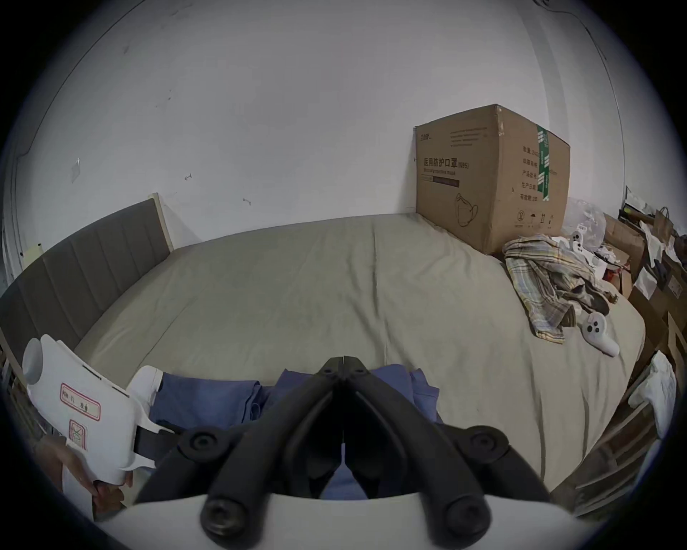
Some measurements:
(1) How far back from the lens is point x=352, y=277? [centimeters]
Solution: 49.4cm
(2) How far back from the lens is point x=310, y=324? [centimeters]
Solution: 36.0cm
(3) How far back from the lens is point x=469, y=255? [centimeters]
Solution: 55.9cm
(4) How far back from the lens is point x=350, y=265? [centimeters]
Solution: 55.1cm
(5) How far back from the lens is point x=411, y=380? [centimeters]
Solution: 23.2cm
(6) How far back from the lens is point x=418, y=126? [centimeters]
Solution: 83.0cm
